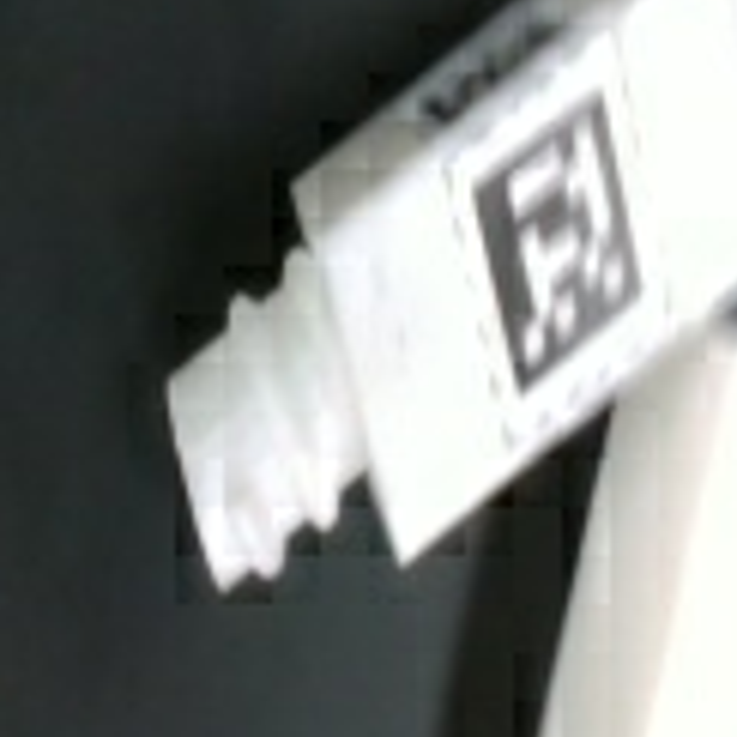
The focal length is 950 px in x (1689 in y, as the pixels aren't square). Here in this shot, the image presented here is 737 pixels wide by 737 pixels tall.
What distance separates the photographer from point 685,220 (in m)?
0.141

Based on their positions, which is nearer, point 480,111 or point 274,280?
point 480,111

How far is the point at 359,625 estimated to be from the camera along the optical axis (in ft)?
0.559

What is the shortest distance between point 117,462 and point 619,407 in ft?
0.285

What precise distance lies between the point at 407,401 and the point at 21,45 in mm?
69

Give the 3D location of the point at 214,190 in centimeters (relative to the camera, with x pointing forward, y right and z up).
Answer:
(15.5, -2.5, 1.7)

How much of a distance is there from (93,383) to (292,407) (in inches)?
1.53

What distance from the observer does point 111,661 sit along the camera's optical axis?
16.2 centimetres

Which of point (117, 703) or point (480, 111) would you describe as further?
point (117, 703)

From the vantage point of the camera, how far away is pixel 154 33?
0.492 ft

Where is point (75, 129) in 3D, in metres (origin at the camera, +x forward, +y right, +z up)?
(0.149, -0.047, 0.022)

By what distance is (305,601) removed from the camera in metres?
0.168

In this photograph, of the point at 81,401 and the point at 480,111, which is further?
the point at 81,401

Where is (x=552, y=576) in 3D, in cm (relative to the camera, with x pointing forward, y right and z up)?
(17.7, 3.3, -2.1)

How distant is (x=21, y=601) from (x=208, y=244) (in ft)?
0.152

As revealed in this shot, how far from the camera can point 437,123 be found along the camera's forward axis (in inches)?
5.45

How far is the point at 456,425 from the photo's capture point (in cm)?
13.8

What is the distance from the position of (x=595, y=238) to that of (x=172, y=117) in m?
0.066

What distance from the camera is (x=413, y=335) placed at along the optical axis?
5.32 inches

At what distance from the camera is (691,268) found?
142 mm

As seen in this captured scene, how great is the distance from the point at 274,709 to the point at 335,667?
0.011m
